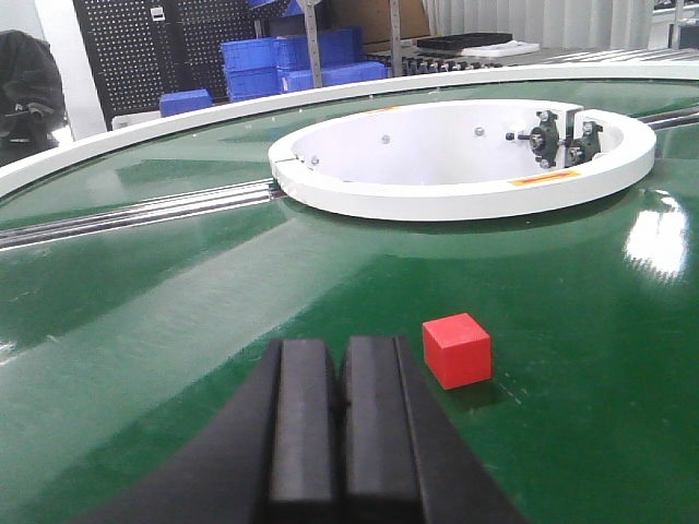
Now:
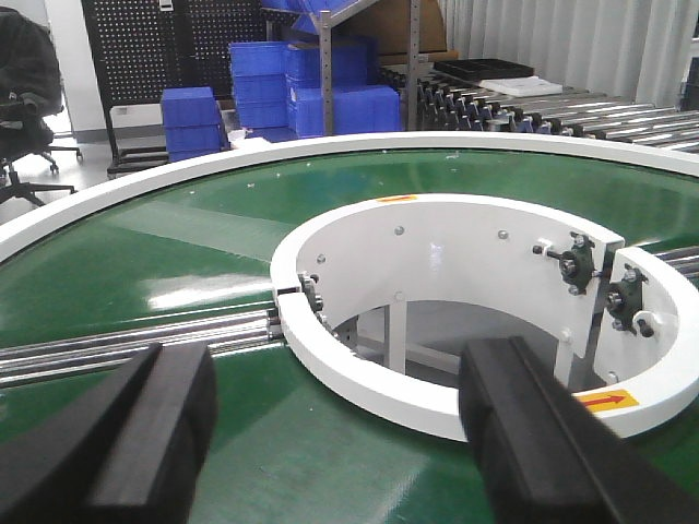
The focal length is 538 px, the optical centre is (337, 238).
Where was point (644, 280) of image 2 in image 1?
[600, 129]
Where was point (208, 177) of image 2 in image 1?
[207, 126]
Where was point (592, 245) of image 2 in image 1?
[555, 117]
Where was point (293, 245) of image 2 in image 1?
[287, 141]
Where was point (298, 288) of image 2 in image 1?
[294, 159]
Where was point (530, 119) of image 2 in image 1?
hidden
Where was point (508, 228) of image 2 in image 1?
[483, 124]
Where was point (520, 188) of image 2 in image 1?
hidden
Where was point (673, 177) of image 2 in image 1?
[636, 82]
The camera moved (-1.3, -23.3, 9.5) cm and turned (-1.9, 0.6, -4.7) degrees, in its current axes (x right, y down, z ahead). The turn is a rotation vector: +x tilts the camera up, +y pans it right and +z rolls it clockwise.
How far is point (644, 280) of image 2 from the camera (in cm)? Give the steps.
In image 1: (600, 129)
Lens distortion: small
With the camera's turn undone = (600, 129) rotated by (1.9, -0.6, 4.7) degrees = (604, 133)
Disparity in y = 133 - 280 = -147 px
Pixels from centre = 133 - 238 = -105 px
Depth = (focal length · move down - pixels from centre · move ahead) / disparity = (538 · (-23.3) - (-105) · 9.5) / (-147) = (-12535.4 - (-997.5)) / (-147) = -11537.9 / (-147) = 78.5 cm
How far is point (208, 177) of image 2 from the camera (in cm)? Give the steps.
In image 1: (207, 126)
Lens distortion: small
With the camera's turn undone = (207, 126) rotated by (1.9, -0.6, 4.7) degrees = (210, 96)
Disparity in y = 96 - 177 = -81 px
Pixels from centre = 96 - 238 = -142 px
Depth = (focal length · move down - pixels from centre · move ahead) / disparity = (538 · (-23.3) - (-142) · 9.5) / (-81) = (-12535.4 - (-1349)) / (-81) = -11186.4 / (-81) = 138.1 cm
